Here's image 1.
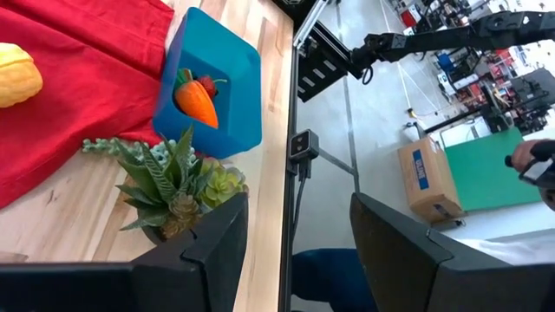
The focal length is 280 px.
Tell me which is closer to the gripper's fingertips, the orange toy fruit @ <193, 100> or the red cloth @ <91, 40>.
The orange toy fruit
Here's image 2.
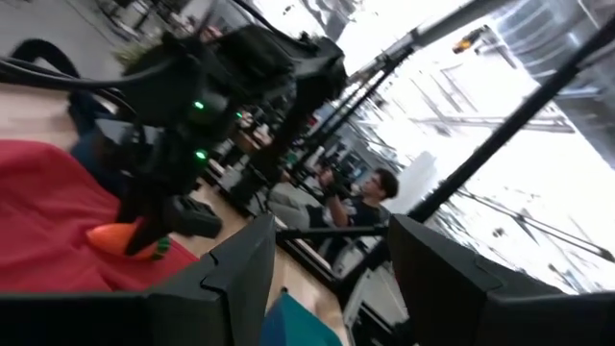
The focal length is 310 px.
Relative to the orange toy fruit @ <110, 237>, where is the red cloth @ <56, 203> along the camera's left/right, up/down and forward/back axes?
Left: 62 millimetres, up: 36 millimetres and forward: 3 millimetres
